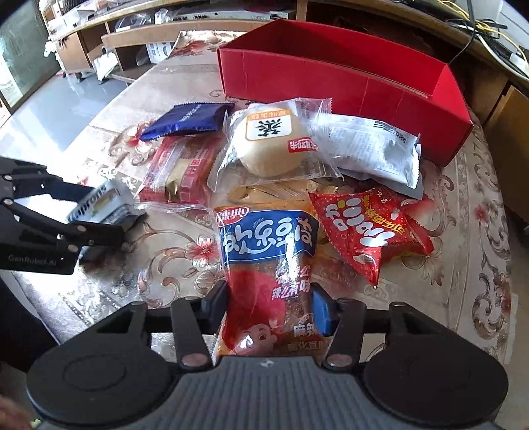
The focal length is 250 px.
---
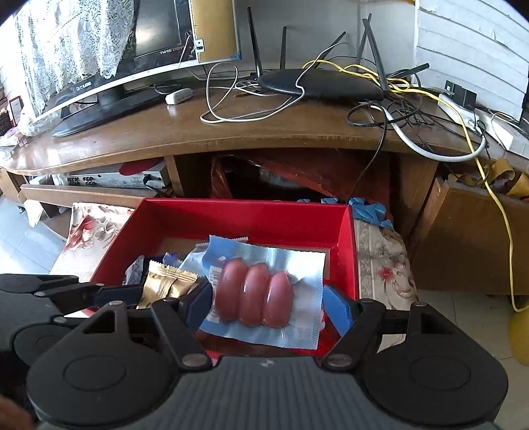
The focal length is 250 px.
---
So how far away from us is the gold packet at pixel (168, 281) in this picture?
I'd say 0.19 m.
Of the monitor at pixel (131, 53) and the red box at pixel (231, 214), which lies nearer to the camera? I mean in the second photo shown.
The red box is closer to the camera.
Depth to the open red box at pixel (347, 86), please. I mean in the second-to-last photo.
That's 0.20 m.
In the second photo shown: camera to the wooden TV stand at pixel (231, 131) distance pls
The depth is 0.30 m.
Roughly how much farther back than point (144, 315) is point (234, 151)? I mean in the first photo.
0.10 m behind.
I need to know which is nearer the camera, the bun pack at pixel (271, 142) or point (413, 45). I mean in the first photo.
The bun pack at pixel (271, 142), it seems.
